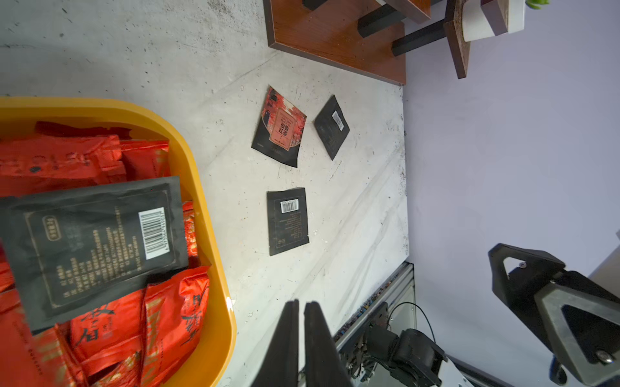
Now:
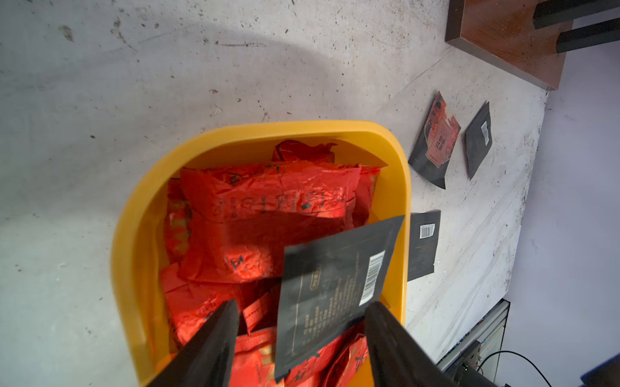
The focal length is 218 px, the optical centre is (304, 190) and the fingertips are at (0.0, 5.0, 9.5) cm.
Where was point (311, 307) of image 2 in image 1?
[62, 258]
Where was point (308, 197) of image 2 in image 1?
[36, 161]
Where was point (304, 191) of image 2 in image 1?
[27, 156]
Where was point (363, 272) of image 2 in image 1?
[134, 225]
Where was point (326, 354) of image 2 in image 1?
[126, 312]
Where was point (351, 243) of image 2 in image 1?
[100, 199]
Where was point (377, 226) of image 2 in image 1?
[139, 185]
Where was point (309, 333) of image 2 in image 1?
[72, 285]
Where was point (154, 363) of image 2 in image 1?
out of view
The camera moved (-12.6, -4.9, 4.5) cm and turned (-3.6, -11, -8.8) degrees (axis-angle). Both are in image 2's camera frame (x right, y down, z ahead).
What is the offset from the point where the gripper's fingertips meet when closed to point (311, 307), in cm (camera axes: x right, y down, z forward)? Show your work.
Same point in image 1: (62, 258)
Lens distortion: small
Without the rotation = (62, 258) rotated by (3.6, 11, 8.8) degrees = (137, 205)
Parallax in x = 137 - 311 = -174 px
Pixels from centre = 137 - 304 = -167 px
Depth = (focal length * move right - pixels from centre * move ahead) / parallax = (218 * (-12.6) - (-167) * 4.5) / (-174) = (-2746.8 - (-751.5)) / (-174) = -1995.3 / (-174) = 11.5 cm
Right of the camera: about 0.4 cm
Down from the camera: about 5.8 cm
Offset = (right, down, depth) - fingertips = (0.4, 5.8, 11.5) - (0.0, 5.0, 9.5) = (0.4, 0.8, 2.0) cm
Between the fingers? maybe
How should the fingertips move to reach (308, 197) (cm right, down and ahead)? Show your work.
Same point in image 1: (36, 161)
Lens distortion: small
Without the rotation = (36, 161) rotated by (3.6, 11, 8.8) degrees = (126, 122)
Parallax in x = 126 - 308 = -182 px
Pixels from centre = 126 - 304 = -178 px
Depth = (focal length * move right - pixels from centre * move ahead) / parallax = (218 * (-12.6) - (-178) * 4.5) / (-182) = (-2746.8 - (-801)) / (-182) = -1945.8 / (-182) = 10.7 cm
Right of the camera = (x - centre x) * depth / focal length = (308 - 304) * 10.7 / 218 = 0.2 cm
Down from the camera = (y - centre y) * depth / focal length = (197 - 190) * 10.7 / 218 = 0.3 cm
Offset = (right, down, depth) - fingertips = (0.2, 0.3, 10.7) - (0.0, 5.0, 9.5) = (0.2, -4.7, 1.2) cm
Between the fingers? no
